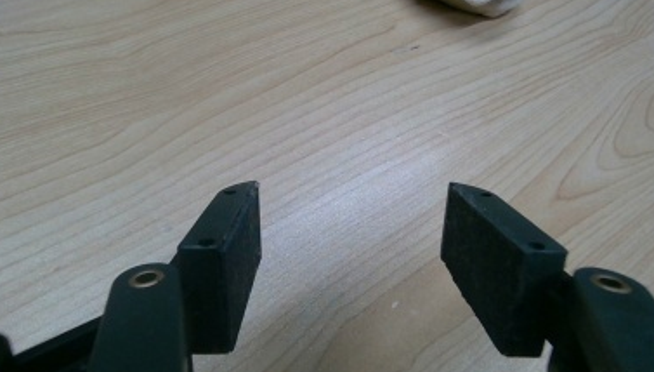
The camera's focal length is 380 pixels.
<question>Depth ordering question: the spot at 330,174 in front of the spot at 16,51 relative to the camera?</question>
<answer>yes</answer>
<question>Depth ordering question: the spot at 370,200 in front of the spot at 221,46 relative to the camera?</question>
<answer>yes</answer>
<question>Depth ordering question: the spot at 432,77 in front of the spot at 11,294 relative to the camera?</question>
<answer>no</answer>
